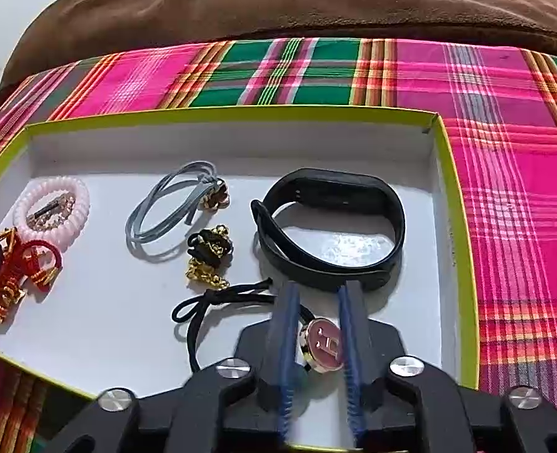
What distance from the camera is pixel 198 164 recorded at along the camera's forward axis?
0.20 m

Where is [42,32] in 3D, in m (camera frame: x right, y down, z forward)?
(-0.522, -0.398, 0.638)

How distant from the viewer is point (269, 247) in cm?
15.8

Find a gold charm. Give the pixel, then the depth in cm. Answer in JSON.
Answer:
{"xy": [209, 253], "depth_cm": 16.2}

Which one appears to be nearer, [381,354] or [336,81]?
[381,354]

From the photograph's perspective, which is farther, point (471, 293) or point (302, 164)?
point (302, 164)

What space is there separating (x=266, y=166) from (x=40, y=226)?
136 millimetres

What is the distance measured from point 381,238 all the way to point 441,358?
0.06 m

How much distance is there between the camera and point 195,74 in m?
0.29

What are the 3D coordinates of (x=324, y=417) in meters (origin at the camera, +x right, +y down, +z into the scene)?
(0.015, 0.068, 0.125)

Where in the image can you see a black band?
(397, 227)

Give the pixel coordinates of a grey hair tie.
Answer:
(155,208)

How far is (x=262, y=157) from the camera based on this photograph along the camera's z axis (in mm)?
207

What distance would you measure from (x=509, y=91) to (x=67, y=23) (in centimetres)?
79.3

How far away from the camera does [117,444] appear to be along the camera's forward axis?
56mm

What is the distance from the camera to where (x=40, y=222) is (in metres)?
0.19

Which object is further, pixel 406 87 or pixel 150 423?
pixel 406 87

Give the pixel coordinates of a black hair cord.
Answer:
(219, 300)

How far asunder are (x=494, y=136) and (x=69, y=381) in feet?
0.85

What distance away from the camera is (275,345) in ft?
0.28

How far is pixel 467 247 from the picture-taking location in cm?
12.1
